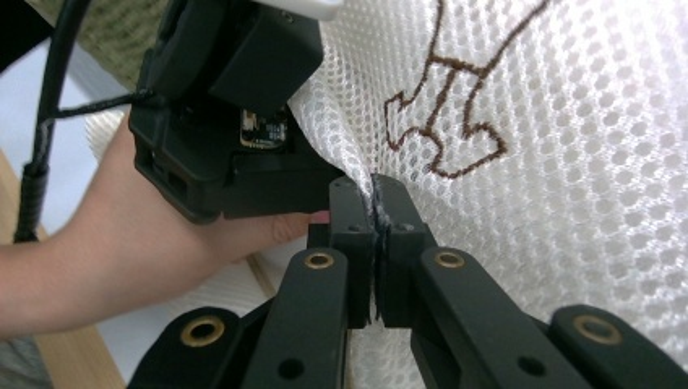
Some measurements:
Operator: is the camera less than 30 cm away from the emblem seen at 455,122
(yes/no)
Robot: yes
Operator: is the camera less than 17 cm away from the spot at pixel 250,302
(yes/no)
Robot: no
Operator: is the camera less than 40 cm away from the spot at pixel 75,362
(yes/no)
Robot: yes
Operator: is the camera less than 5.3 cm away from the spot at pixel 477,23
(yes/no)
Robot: no
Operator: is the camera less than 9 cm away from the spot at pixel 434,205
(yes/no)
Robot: no
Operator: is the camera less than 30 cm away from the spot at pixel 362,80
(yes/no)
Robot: yes
